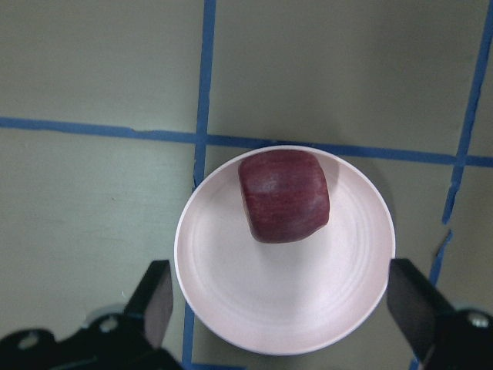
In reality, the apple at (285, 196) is 6 centimetres wide.
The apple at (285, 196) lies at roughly 26 centimetres from the camera.
